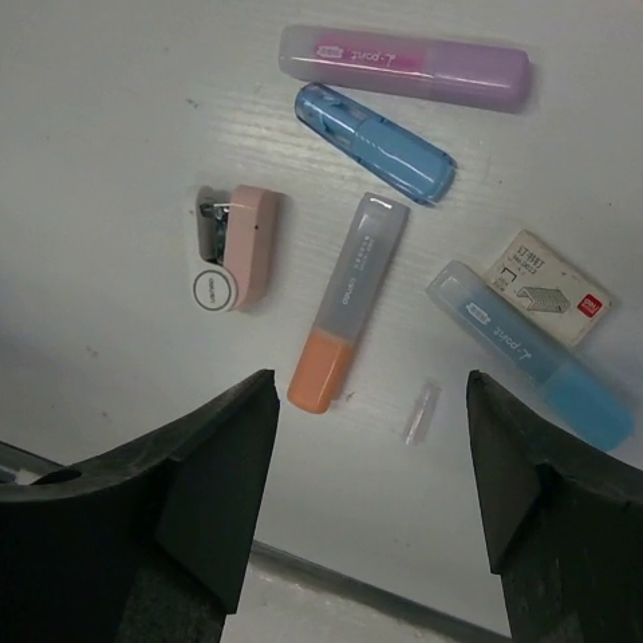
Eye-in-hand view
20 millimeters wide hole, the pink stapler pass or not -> No
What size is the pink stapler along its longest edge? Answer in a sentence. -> The maximum extent of the pink stapler is roughly 62 millimeters.
